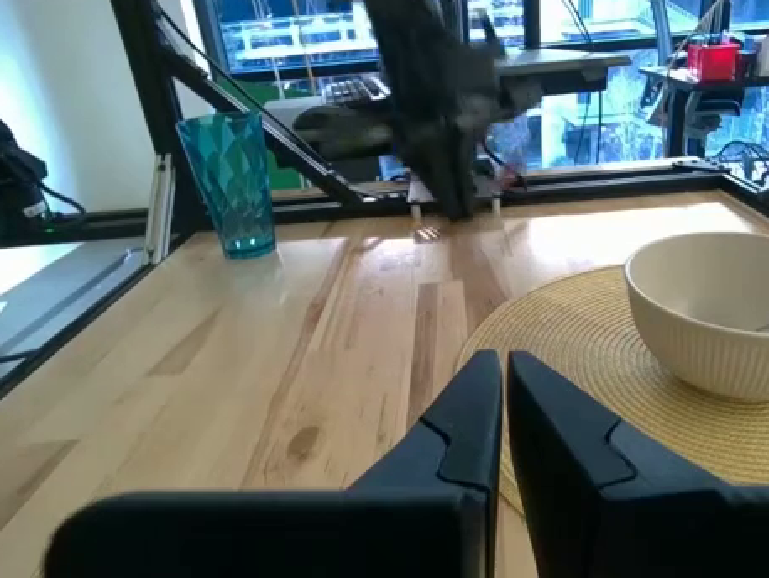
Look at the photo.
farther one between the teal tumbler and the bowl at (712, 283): The teal tumbler.
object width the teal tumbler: 7.5 cm.
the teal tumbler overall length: 16.4 cm.
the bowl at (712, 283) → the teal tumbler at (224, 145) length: 50.3 cm.
